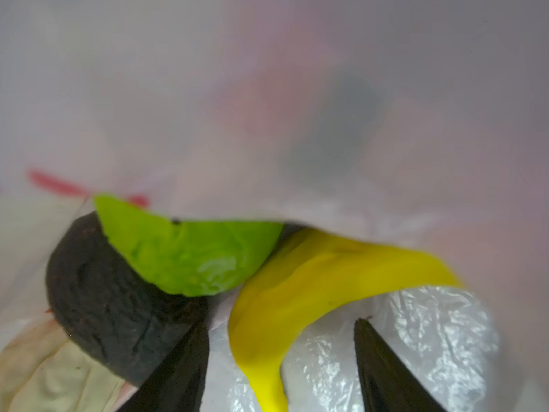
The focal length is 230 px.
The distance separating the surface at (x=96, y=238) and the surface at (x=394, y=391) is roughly 4.5 in.
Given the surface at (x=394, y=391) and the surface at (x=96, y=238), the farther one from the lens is the surface at (x=96, y=238).
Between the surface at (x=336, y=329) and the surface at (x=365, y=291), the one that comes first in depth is the surface at (x=365, y=291).
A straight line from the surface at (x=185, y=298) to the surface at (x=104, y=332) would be 1.2 in long.
